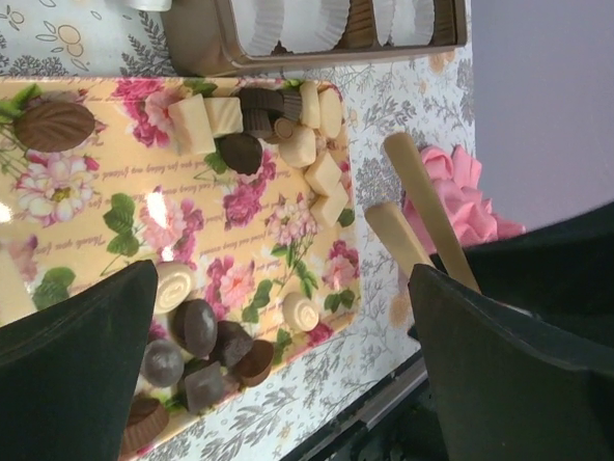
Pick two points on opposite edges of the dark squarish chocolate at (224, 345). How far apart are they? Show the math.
Real size: about 2.6 cm
Opposite edges: (214, 356), (242, 328)
Apparent size = sqrt((242 - 214)^2 + (356 - 328)^2) = 40 px
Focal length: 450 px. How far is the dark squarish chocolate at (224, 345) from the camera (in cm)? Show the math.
Depth = focal length * real size / apparent size = 450 * 2.6 / 40 = 29.2 cm
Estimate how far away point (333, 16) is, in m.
0.361
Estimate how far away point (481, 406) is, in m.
0.096
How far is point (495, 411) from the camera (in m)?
0.090
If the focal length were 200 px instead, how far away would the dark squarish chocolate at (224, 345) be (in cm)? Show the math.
Depth = focal length * real size / apparent size = 200 * 2.6 / 40 = 13.0 cm
